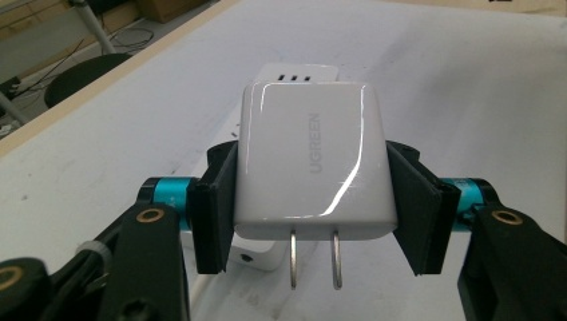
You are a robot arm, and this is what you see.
more remote of the spot at pixel (432, 286) and the spot at pixel (548, 165) - the spot at pixel (548, 165)
depth of the spot at pixel (223, 56) - 0.437 m
distance from camera to the spot at pixel (466, 238) - 0.196 m
the spot at pixel (432, 286) distance from the spot at pixel (548, 165) - 0.151 m
farther object (the spot at pixel (524, 189) | the spot at pixel (268, 297)) - the spot at pixel (524, 189)
the spot at pixel (47, 173) distance from lens - 0.299 m
line length the spot at pixel (268, 297) to the spot at pixel (524, 189) - 0.206 m
